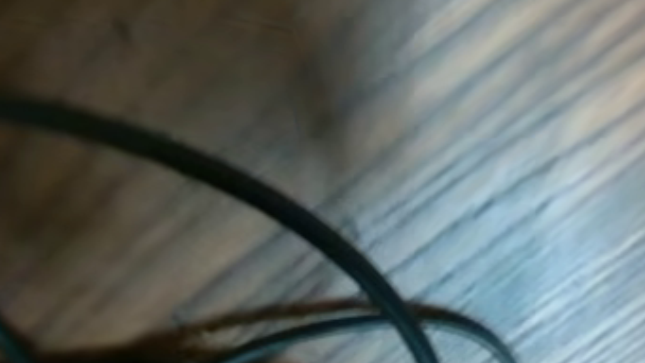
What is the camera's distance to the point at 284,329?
0.13 meters

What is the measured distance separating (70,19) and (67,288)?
0.05 meters

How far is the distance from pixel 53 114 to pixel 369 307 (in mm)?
69

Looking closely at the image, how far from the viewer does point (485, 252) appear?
0.13 m

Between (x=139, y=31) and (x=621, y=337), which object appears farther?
(x=621, y=337)

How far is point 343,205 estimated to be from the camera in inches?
4.71

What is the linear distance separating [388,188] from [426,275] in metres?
0.02

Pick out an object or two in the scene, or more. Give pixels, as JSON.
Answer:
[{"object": "cables", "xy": [418, 350]}]

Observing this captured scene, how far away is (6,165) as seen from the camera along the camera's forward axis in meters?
0.11

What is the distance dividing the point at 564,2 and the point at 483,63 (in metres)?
0.02

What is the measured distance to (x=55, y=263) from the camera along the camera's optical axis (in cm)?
11.7

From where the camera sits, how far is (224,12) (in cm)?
10.3

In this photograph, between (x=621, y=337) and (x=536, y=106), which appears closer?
(x=536, y=106)

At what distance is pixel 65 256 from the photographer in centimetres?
11.7

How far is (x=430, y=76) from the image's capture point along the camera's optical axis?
0.11m

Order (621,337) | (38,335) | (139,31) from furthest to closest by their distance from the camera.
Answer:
1. (621,337)
2. (38,335)
3. (139,31)

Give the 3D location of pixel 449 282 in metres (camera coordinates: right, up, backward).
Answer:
(0.028, -0.022, -0.131)

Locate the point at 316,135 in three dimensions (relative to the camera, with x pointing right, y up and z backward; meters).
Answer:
(-0.001, 0.008, -0.113)
